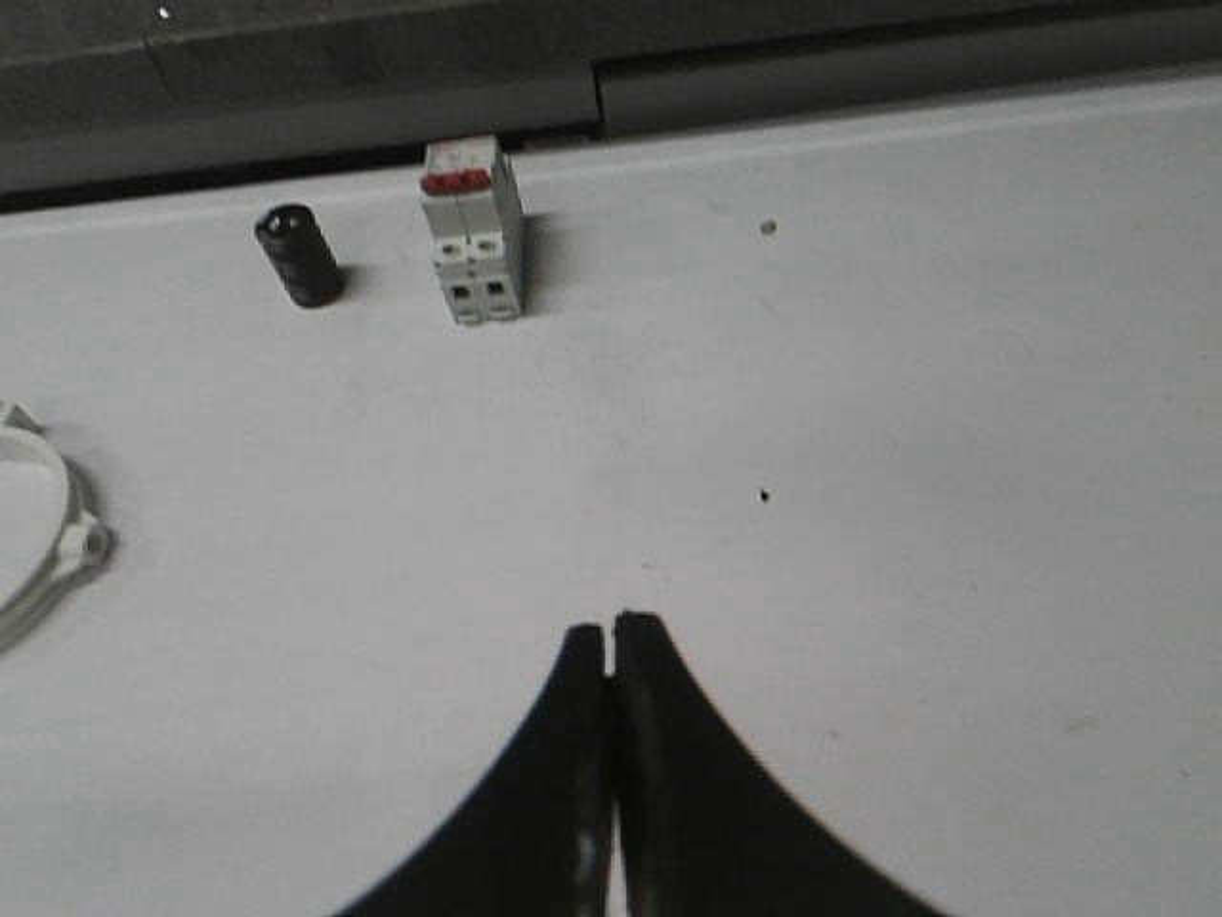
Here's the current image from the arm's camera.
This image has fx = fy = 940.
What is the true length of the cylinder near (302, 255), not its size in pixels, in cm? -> around 5.5 cm
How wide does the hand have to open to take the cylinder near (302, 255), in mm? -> About 30 mm across.
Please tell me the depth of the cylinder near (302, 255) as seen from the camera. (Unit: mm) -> The camera is 478 mm from the cylinder near (302, 255).
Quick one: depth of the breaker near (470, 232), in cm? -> About 45.4 cm from the camera.
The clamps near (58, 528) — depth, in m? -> I'd say 0.408 m.
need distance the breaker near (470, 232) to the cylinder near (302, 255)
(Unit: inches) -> It comes to 3.6 in.
